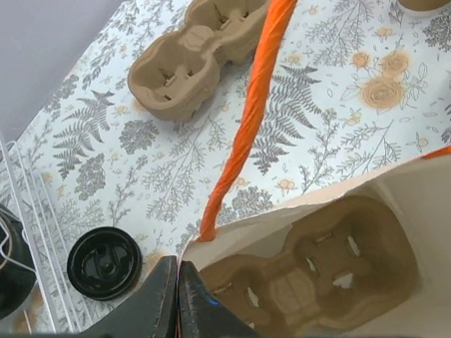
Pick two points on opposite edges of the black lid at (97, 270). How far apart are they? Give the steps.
Actual size ≈ 8.8 cm
Edges: (78, 290), (130, 237)
Apparent size = √((130 − 78)² + (290 − 237)²) = 74 px
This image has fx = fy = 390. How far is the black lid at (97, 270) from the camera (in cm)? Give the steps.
Distance from the camera = focal length × actual size / apparent size = 390 × 8.8 / 74 = 46.4 cm
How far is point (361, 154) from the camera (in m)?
0.43
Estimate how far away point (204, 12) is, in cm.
51.4
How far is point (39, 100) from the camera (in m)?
0.66
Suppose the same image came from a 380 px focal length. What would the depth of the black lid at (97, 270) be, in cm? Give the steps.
Distance from the camera = focal length × actual size / apparent size = 380 × 8.8 / 74 = 45.2 cm
